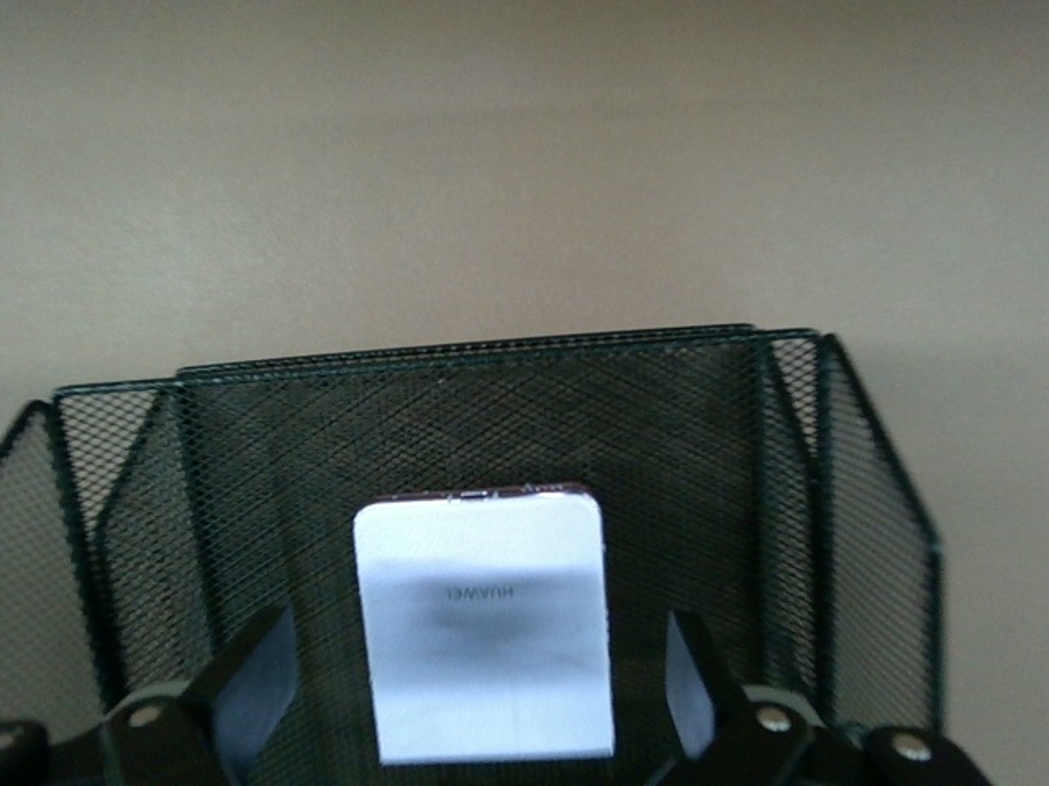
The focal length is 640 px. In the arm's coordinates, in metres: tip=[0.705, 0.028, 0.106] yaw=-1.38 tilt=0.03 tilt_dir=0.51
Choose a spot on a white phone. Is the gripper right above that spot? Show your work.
White phone: pixel (482, 582)
Where the gripper would land: (492, 589)
Offset right in the picture ~ -0.003 m
Offset up in the picture ~ 0.002 m
Picture right, in the arm's axes = (cos(yaw), sin(yaw)) = (cos(-1.38), sin(-1.38)) = (0.190, -0.982)
Picture up, in the arm's axes = (-sin(yaw), cos(yaw)) = (0.982, 0.190)
Move = offset right * picture right + offset up * picture up = -0.003 * (0.190, -0.982) + 0.002 * (0.982, 0.190) = (0.001, 0.003) m
Goal = tip + move = (0.705, 0.028) + (0.001, 0.003) = (0.706, 0.031) m
Length of the move = sqrt(0.001**2 + 0.003**2) = 0.003 m
Lined up (within 0.02 m)? 0.003 < 0.02, so yes
